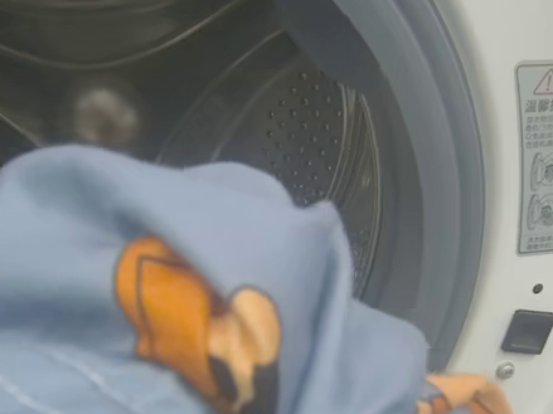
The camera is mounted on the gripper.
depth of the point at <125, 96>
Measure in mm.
Approx. 490mm

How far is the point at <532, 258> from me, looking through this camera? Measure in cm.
Approx. 26cm

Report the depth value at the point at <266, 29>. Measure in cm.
Approx. 48cm

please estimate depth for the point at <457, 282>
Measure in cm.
Approx. 25cm

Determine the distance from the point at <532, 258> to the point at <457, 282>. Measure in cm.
Approx. 4cm

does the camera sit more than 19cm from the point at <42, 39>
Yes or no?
Yes

